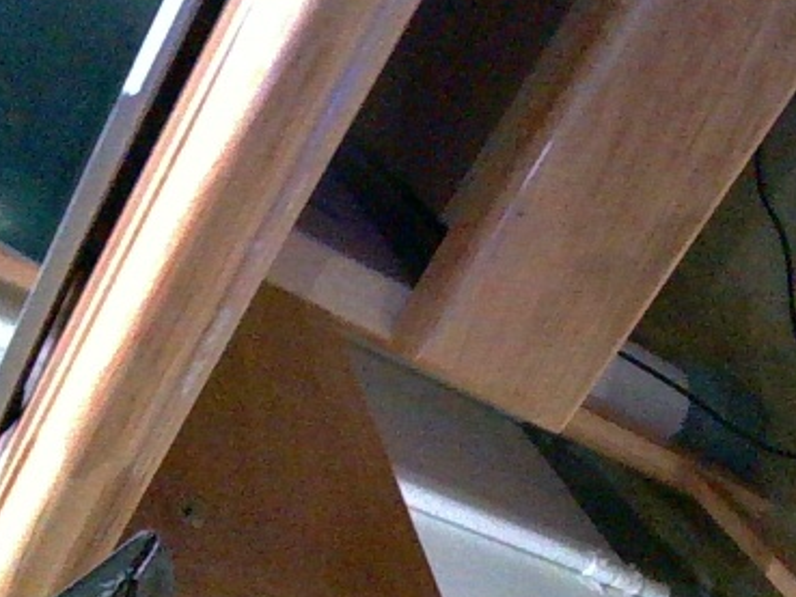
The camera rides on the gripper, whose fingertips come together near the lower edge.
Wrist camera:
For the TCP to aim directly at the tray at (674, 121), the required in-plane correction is 4.0 cm right and 2.9 cm up.
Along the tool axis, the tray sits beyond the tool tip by 10.3 cm.
